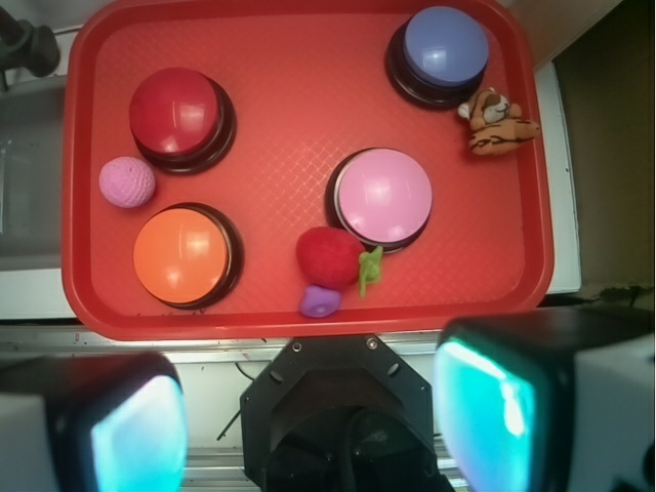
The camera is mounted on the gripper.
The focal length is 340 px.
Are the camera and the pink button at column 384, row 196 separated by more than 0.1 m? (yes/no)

yes

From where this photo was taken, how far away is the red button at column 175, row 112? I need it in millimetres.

247

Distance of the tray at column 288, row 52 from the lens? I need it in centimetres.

28.9

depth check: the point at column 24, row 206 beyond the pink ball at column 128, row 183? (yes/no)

yes

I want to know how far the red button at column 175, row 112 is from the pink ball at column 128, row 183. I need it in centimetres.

6.4

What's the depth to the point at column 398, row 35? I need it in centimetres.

27.6

